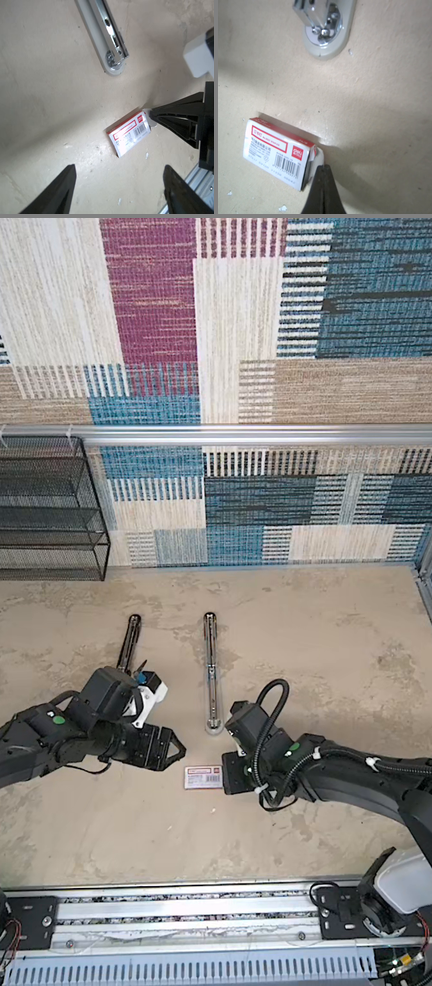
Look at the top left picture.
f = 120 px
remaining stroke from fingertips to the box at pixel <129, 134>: 0.089m
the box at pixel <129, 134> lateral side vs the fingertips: right
